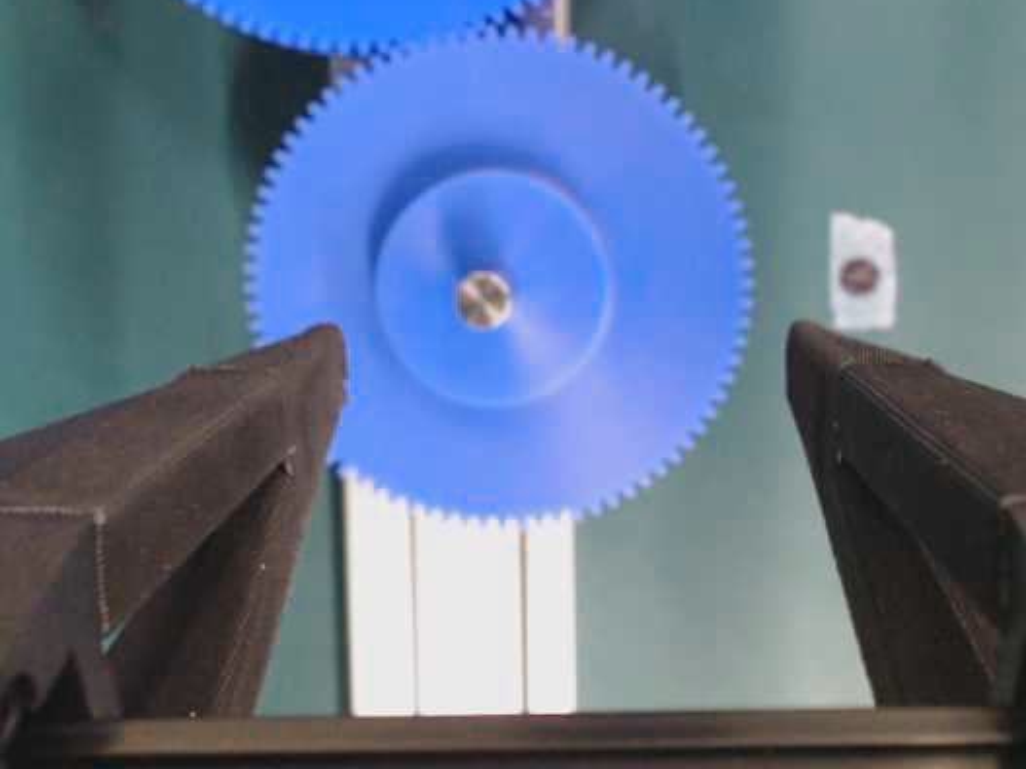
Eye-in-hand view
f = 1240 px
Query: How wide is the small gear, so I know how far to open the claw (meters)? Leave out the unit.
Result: 0.115
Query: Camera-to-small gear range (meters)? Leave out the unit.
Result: 0.257
